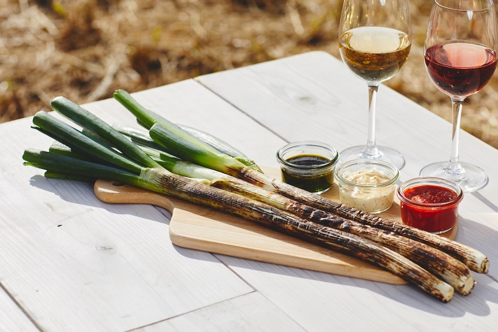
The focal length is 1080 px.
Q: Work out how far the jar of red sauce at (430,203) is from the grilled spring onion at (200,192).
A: About 23.9 cm
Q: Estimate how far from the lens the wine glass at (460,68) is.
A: About 113.0 cm
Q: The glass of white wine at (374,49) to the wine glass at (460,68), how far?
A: About 10.6 cm
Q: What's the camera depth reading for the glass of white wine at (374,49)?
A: About 118.7 cm
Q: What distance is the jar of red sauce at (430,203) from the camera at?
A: About 108.2 cm
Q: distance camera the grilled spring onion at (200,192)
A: About 112.7 cm
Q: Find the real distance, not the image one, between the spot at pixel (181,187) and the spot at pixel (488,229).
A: About 32.5 cm
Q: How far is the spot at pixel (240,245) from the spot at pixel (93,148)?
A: About 21.7 cm
